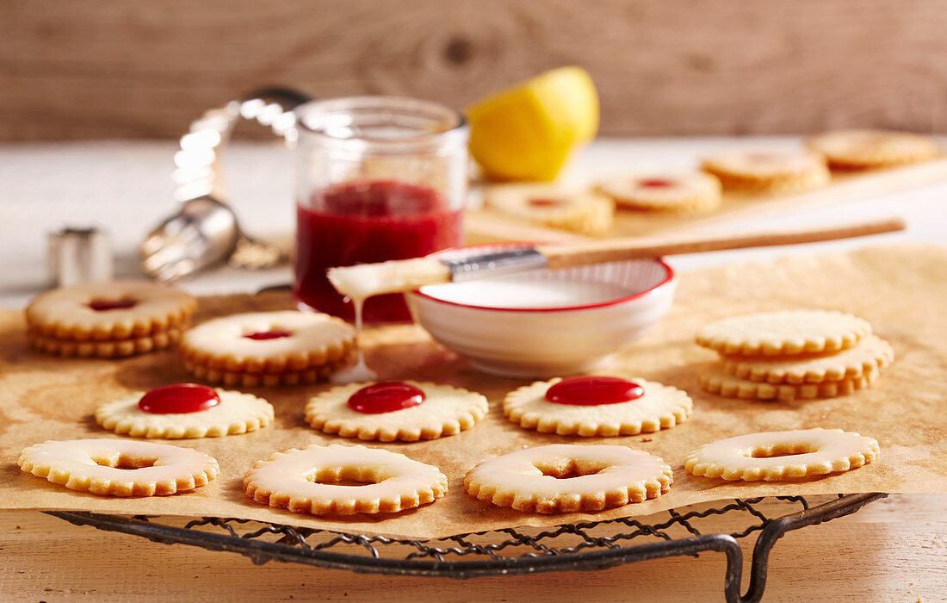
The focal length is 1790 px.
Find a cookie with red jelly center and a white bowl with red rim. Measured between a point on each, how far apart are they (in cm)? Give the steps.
Cookie with red jelly center: at (597, 406), depth ≈ 57.8 cm
White bowl with red rim: at (545, 314), depth ≈ 59.8 cm
Gap across the image ≈ 3.4 cm
Depth gap = 59.8 − 57.8 = 2.0 cm
Straight-line distance = √(gap across the image² + depth gap²) = √(3.4² + 2.0²) = 3.9 cm
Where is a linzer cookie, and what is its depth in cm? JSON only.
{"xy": [568, 478], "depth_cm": 53.3}
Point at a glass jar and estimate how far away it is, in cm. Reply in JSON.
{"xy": [374, 191], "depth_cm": 67.4}
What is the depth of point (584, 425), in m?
0.565
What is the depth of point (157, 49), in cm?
101.3
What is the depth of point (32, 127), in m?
1.015
